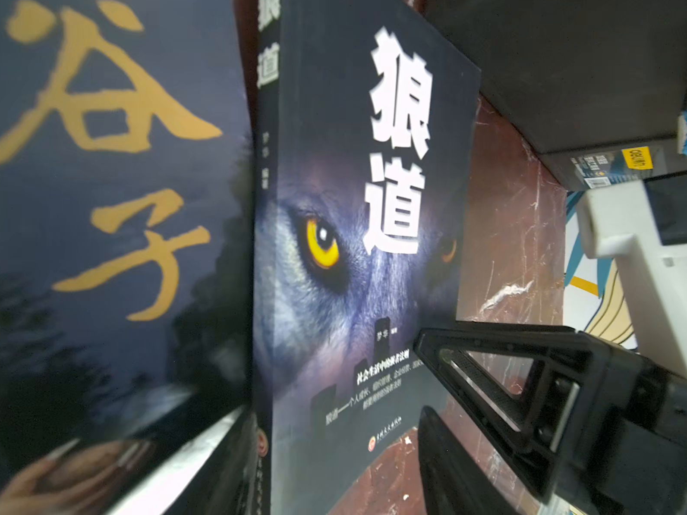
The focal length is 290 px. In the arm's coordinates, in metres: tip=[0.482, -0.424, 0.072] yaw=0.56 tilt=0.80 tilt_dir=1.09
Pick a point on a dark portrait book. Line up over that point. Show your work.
Dark portrait book: pixel (369, 88)
Where the gripper would land: (310, 398)
Error right in the picture: about 0.031 m
Error up in the picture: about 0.110 m
Picture right, in the arm's axes = (cos(yaw), sin(yaw)) = (cos(0.56), sin(0.56)) = (0.847, 0.531)
Picture up, in the arm's axes = (-sin(yaw), cos(yaw)) = (-0.531, 0.847)
Move = error right * picture right + error up * picture up = 0.031 * (0.847, 0.531) + 0.110 * (-0.531, 0.847) = (-0.032, 0.110) m
Goal = tip + move = (0.482, -0.424) + (-0.032, 0.110) = (0.450, -0.314) m
Length of the move = sqrt((-0.032)^2 + 0.110^2) = 0.115 m
Lined up already (within 0.02 m)? 0.115 >= 0.02, so no
